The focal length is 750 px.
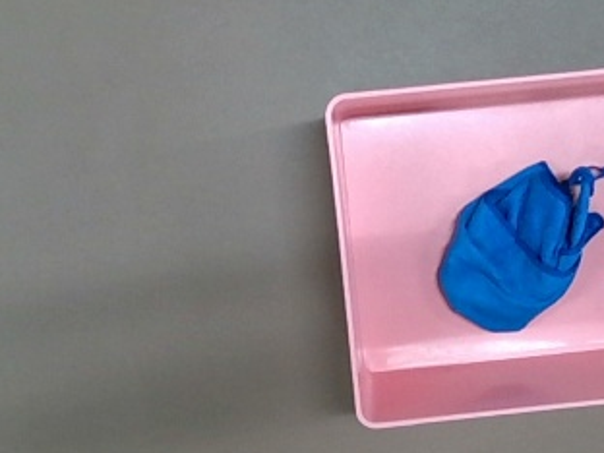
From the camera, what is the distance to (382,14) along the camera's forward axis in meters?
0.61

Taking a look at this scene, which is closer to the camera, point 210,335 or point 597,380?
point 597,380

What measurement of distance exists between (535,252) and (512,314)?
2.17 inches

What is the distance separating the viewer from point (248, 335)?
0.64 m

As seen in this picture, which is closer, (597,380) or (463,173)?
(597,380)

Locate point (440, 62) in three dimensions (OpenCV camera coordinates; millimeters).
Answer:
(112, -132, 609)

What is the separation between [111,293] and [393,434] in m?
0.27

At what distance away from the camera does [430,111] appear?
611mm

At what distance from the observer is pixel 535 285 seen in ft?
1.93

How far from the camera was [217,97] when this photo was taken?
618 mm

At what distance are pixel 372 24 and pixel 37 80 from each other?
0.904 feet

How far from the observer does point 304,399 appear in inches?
25.37

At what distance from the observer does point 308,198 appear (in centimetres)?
62.5

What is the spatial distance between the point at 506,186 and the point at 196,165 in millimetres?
255

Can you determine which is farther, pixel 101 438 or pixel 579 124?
pixel 101 438

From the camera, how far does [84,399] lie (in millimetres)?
652

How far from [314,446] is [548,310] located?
0.23 m

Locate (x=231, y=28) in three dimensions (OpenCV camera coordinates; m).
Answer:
(-0.056, -0.159, 0.612)

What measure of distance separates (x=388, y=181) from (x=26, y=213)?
0.995 feet

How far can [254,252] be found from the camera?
63.2cm

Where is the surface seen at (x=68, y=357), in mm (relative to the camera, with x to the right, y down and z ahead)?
(-201, 113, 648)
